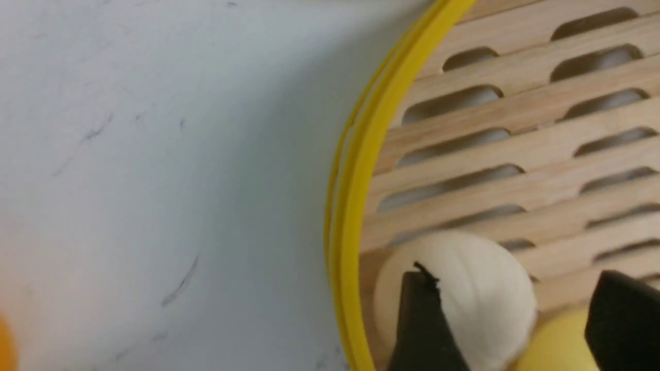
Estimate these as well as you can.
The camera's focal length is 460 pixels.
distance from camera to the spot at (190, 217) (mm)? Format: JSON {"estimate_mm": 189}
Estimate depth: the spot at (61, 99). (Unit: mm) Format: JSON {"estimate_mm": 180}
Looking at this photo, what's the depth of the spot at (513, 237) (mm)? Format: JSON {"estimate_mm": 170}
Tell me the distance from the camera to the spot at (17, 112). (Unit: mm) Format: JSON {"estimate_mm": 180}
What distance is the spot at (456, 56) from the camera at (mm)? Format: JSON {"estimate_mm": 160}
